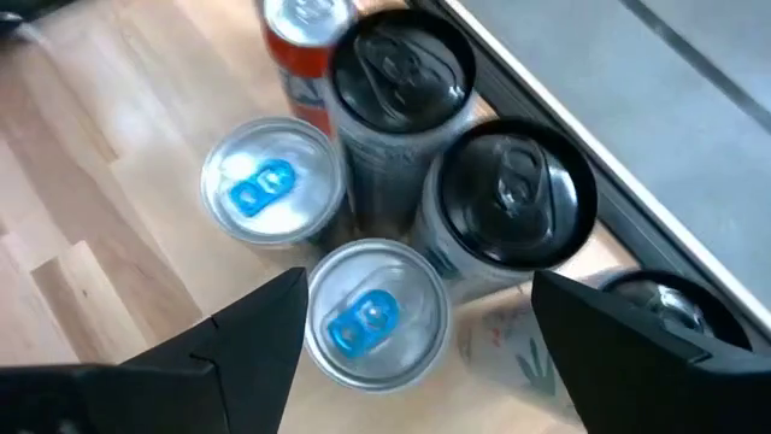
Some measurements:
wrist cam up-down from the gripper axis to the red can ... 0.083 m up
camera range to the red can ... 0.237 m
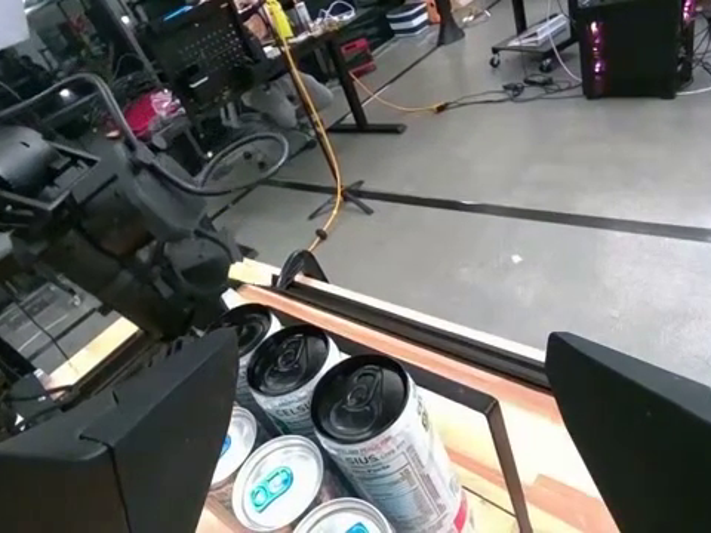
wrist cam up-down from the gripper axis to the can seen at [381, 441] ... 0.103 m down
camera range to the can seen at [381, 441] ... 0.228 m
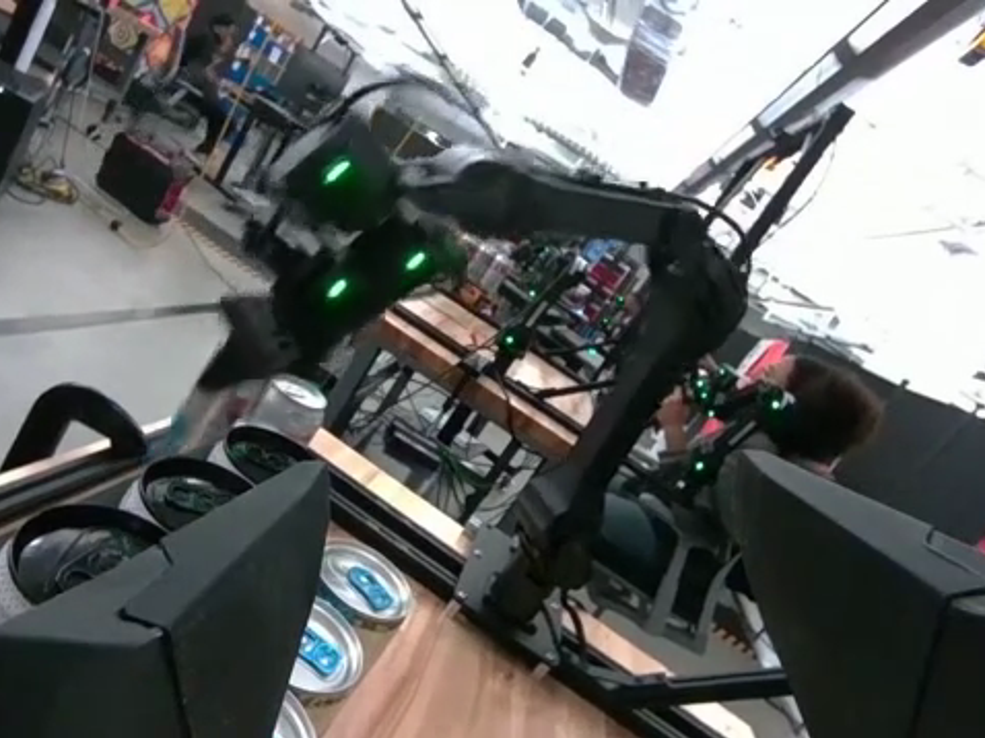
wrist cam up-down from the gripper axis to the can seen at [361, 584] ... 0.145 m down
camera range to the can seen at [361, 584] ... 0.315 m
